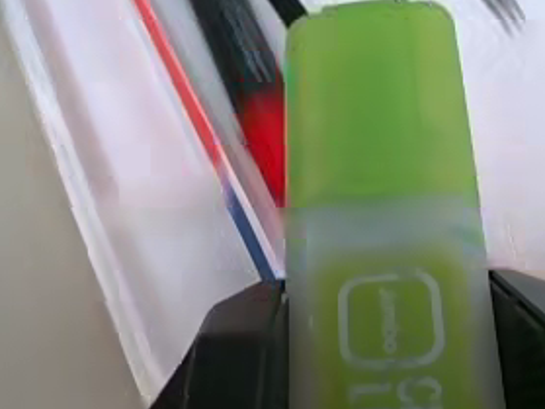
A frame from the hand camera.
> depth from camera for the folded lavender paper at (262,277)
I can't find the folded lavender paper in this picture.
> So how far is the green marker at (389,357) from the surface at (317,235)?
About 2 centimeters.
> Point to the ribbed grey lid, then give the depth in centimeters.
I can't find the ribbed grey lid in this picture.
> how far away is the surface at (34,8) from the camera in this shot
Estimated at 26 centimeters.
